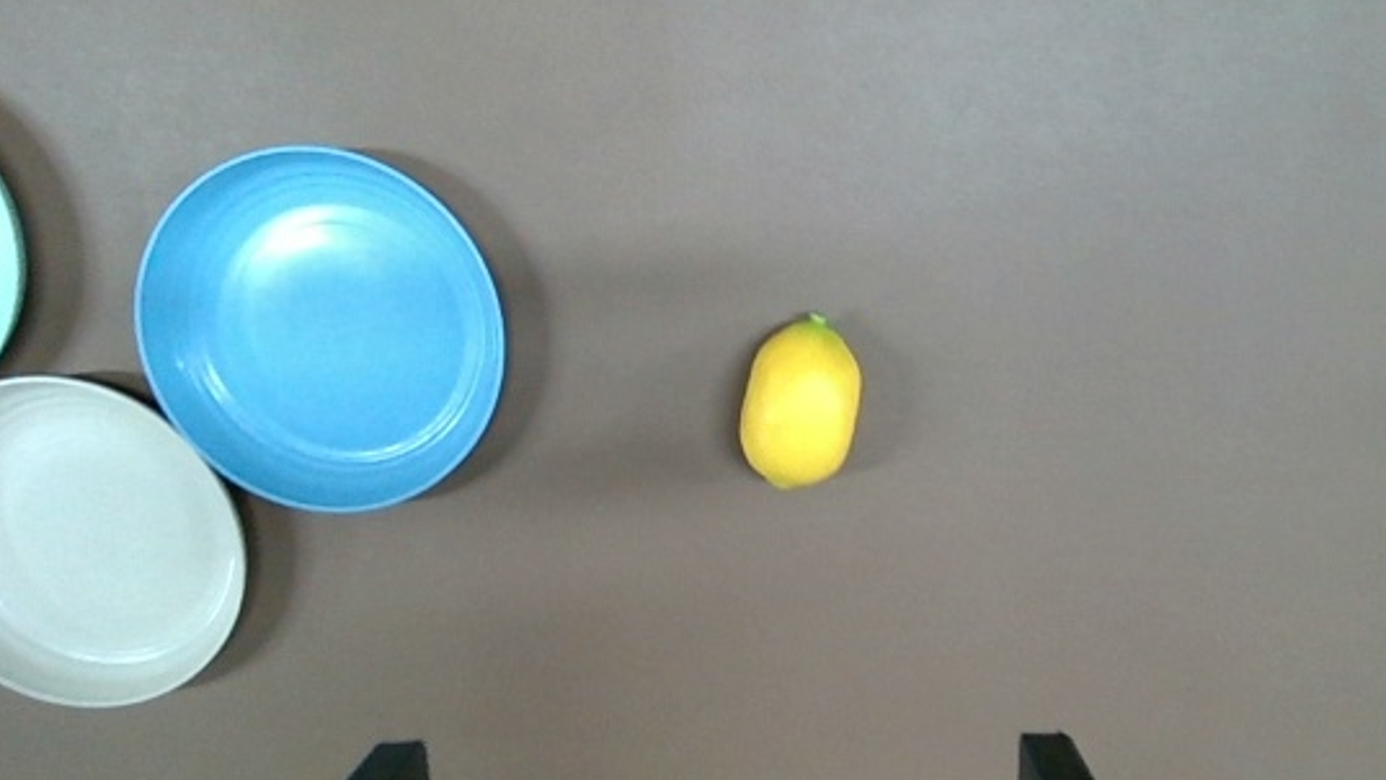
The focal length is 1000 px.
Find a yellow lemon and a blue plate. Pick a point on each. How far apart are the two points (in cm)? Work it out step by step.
Yellow lemon: pixel (801, 401), depth ≈ 47.6 cm
Blue plate: pixel (318, 329), depth ≈ 54.1 cm
Difference in the image plane ≈ 26.5 cm
Depth difference = 54.1 - 47.6 = 6.5 cm
Distance = √(difference in the image plane² + depth difference²) = √(26.5² + 6.5²) = 27.3 cm
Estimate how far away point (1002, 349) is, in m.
0.542
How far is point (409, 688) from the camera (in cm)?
59.6
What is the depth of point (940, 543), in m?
0.567
